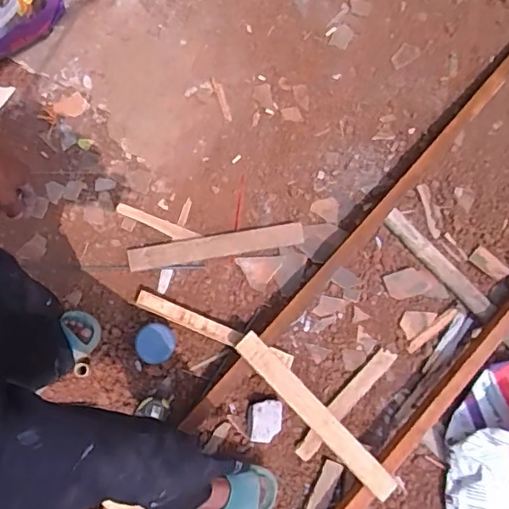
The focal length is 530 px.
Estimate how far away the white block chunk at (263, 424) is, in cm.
130.7
